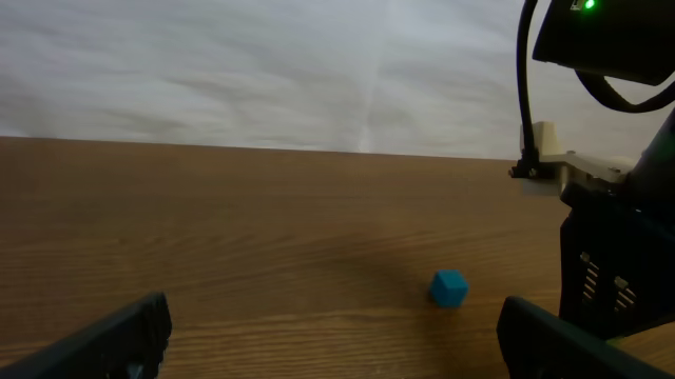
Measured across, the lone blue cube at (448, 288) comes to 4 cm.
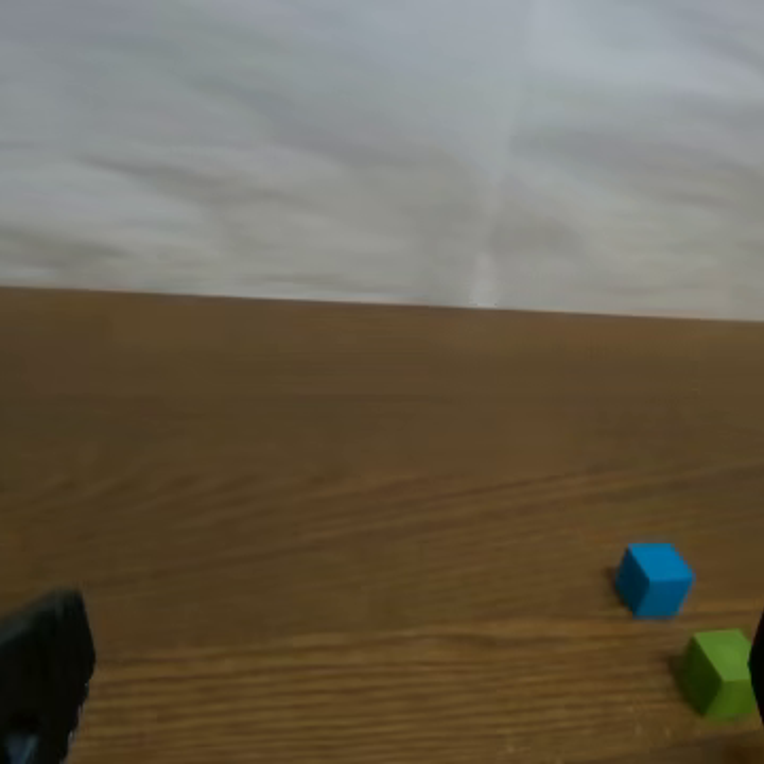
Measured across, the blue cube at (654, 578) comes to 4 cm.
